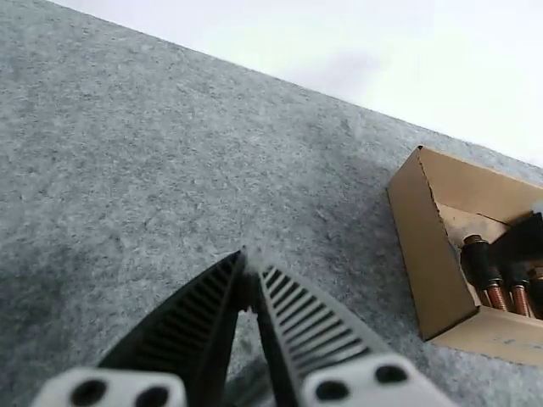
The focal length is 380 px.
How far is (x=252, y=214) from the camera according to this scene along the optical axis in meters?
0.274

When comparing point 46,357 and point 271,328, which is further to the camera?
point 46,357

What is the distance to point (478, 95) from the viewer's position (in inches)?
17.26

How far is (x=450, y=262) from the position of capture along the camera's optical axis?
9.81 inches

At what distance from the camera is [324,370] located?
0.255 ft

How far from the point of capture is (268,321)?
0.102 meters

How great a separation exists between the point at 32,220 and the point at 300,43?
296 mm

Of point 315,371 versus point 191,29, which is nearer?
point 315,371

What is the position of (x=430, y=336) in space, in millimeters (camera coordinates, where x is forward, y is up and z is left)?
(250, -87, -103)

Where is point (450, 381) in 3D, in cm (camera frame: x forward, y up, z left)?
(24.3, -11.3, -11.3)

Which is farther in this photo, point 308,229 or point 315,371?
point 308,229

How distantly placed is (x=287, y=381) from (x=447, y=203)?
33.1 centimetres

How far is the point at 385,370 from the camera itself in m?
0.075

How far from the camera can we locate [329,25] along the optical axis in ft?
1.240

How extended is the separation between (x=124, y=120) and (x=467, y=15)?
1.101 ft

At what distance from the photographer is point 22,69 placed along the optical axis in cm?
28.6

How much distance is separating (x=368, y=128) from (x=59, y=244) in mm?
321

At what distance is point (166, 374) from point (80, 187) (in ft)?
0.627

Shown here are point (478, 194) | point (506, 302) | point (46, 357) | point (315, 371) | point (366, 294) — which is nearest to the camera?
point (315, 371)

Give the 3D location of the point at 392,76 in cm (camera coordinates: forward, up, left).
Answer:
(41.9, 13.8, -13.2)

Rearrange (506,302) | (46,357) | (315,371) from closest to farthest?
(315,371) < (46,357) < (506,302)

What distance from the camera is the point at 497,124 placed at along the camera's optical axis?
0.467m

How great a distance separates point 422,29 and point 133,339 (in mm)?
402
